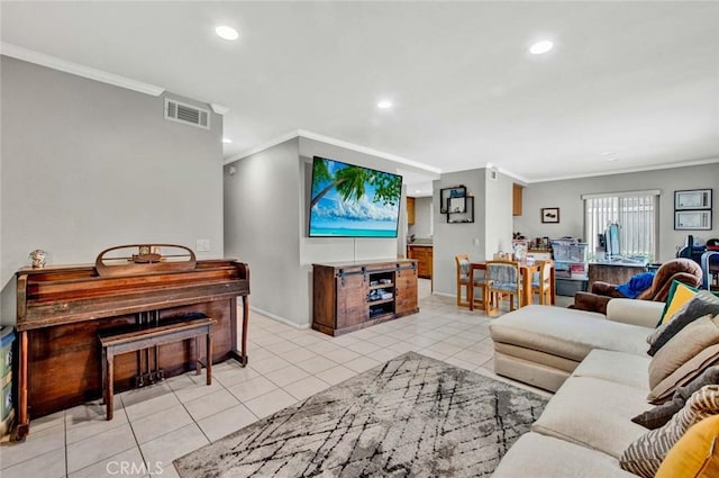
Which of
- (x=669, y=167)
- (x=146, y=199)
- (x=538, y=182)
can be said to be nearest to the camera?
(x=146, y=199)

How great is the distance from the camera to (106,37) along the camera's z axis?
2268mm

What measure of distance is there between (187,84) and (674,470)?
12.1ft

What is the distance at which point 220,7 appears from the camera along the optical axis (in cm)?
196

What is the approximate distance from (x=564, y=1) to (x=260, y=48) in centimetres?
197

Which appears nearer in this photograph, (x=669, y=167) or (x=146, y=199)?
(x=146, y=199)

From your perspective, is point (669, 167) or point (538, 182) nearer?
point (669, 167)

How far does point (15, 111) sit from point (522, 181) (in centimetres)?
830

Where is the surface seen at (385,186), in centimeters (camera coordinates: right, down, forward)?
(41, -82, 512)

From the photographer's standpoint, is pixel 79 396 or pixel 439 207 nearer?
pixel 79 396

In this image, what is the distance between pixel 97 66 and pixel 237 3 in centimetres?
154

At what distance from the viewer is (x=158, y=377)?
275 centimetres

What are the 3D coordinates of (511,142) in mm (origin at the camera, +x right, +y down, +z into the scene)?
(2178, -1382, 4719)

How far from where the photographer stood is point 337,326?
13.1 feet

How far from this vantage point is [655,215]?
6.42 metres

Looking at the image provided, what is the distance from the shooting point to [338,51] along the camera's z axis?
242 centimetres

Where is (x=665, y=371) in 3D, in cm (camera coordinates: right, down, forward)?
(142, 62, 153)

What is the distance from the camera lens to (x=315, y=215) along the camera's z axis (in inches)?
168

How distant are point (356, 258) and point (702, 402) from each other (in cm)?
416

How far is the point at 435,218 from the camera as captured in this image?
22.3ft

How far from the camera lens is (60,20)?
209cm

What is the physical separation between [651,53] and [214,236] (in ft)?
13.2

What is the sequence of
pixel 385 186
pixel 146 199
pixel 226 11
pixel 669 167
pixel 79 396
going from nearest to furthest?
pixel 226 11 < pixel 79 396 < pixel 146 199 < pixel 385 186 < pixel 669 167
